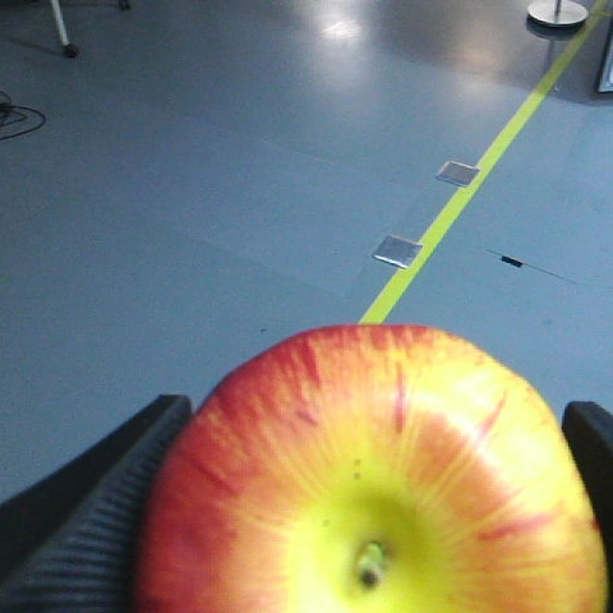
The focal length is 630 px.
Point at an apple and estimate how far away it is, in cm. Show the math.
Pixel: (372, 469)
Edges: (162, 468), (575, 468)
Apparent span = 575 − 162 = 413 px
Physical span ≈ 6.3 cm
Distance = focal length × physical span / apparent span = 630 × 6.3 / 413 = 9.6 cm
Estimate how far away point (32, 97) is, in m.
2.521
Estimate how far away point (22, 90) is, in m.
2.560
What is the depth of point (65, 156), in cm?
224.3
